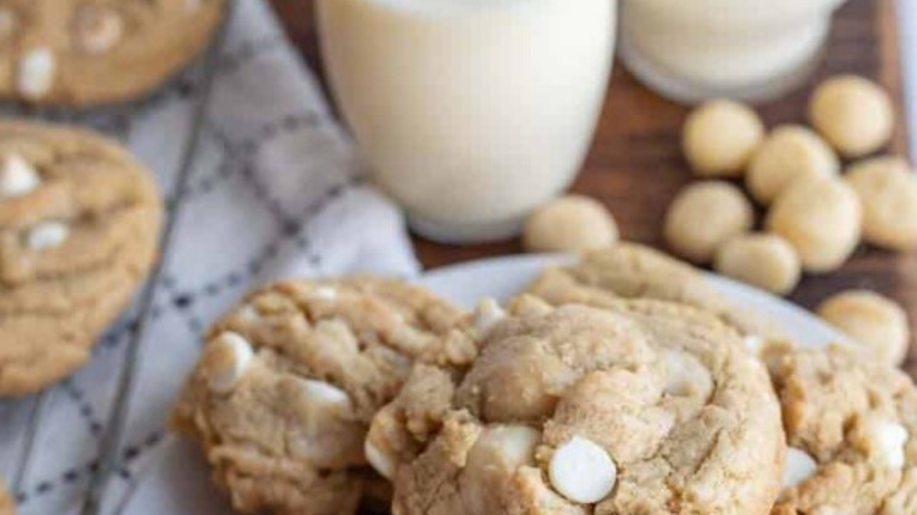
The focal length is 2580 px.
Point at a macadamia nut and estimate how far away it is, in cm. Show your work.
Pixel: (818, 221)
Opposite edges: (798, 178), (839, 266)
Apparent size = sqrt((839 - 798)**2 + (266 - 178)**2) = 97 px
Real size ~ 2.2 cm
Depth = focal length * real size / apparent size = 2580 * 2.2 / 97 = 58.5 cm
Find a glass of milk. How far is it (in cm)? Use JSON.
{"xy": [466, 11], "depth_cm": 54.0}
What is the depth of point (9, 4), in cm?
59.4
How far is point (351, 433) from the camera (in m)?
0.489
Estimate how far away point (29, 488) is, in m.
0.548
